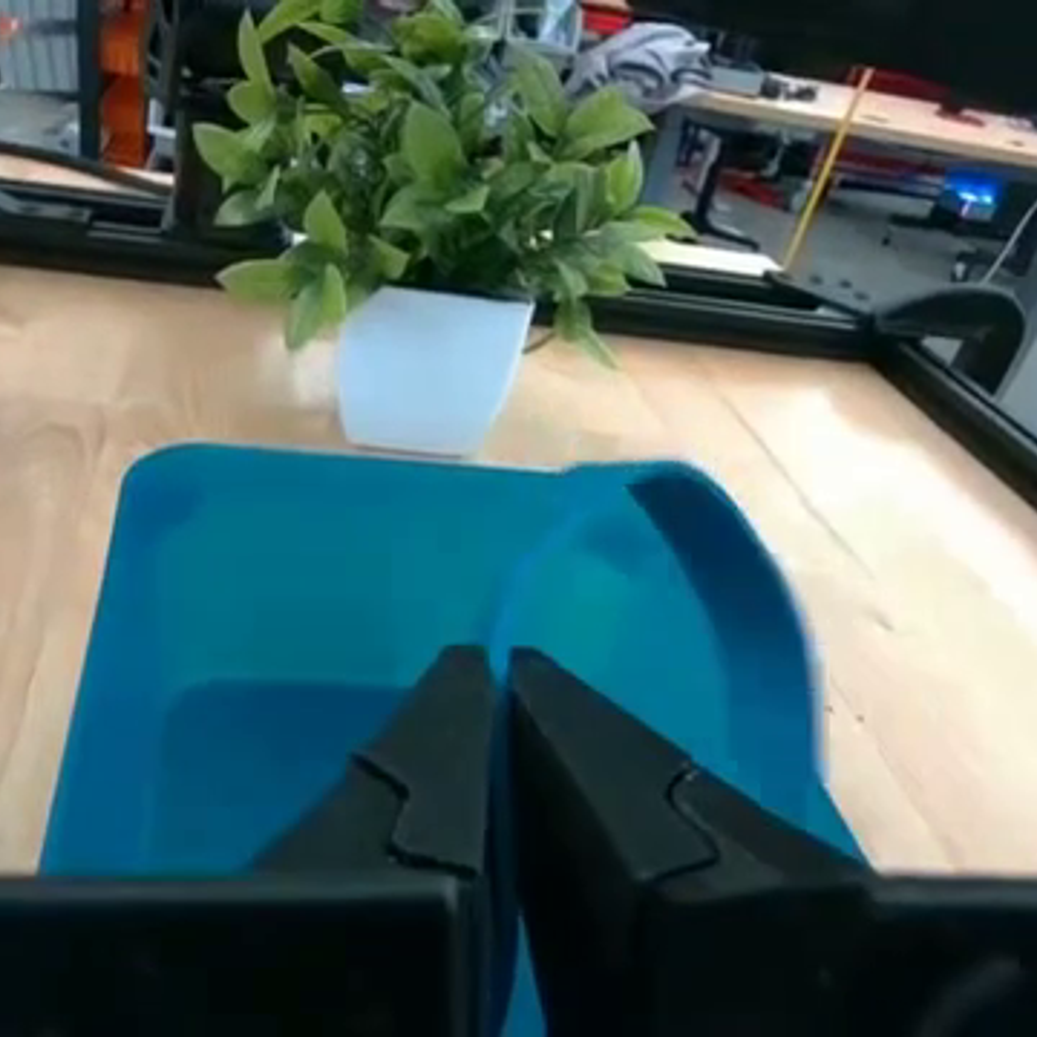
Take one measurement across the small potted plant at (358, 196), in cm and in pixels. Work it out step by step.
Real span ≈ 14.9 cm
Endpoints: (232, 127), (593, 326)
Apparent span = √((593 - 232)² + (326 - 127)²) = 412 px
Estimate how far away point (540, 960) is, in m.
0.085
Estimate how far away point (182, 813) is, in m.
0.212
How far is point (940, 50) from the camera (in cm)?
13.1
